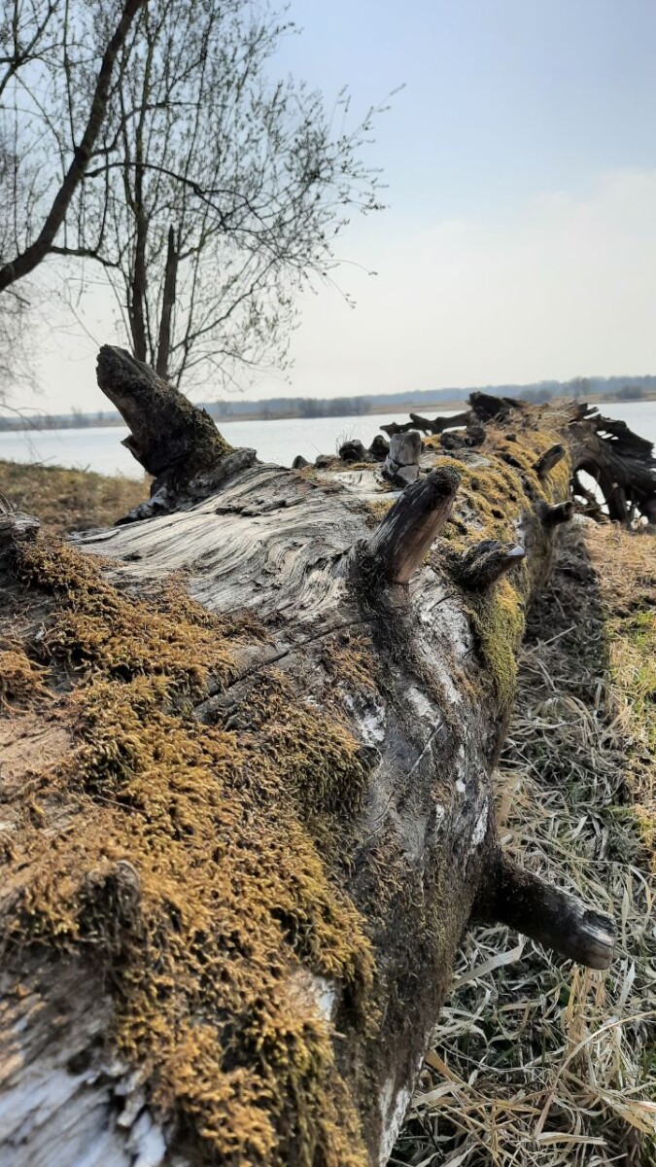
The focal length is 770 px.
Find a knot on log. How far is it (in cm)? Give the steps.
Position in the image: (411, 526)
Endpoints: (373, 579), (453, 467)
Apparent size = sqrt((453 - 373)**2 + (579 - 467)**2) = 138 px
Real size ~ 14.8 cm
Distance from the camera = focal length * real size / apparent size = 770 * 14.8 / 138 = 82.6 cm
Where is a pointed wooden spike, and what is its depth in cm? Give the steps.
Position in the image: (547, 915)
Endpoints: (486, 880), (613, 951)
Apparent size = sqrt((613 - 486)**2 + (951 - 880)**2) = 145 px
Real size ~ 14.2 cm
Distance from the camera = focal length * real size / apparent size = 770 * 14.2 / 145 = 75.4 cm
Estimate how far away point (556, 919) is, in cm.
74.0
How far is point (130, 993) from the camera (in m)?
0.458
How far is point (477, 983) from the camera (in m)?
0.892
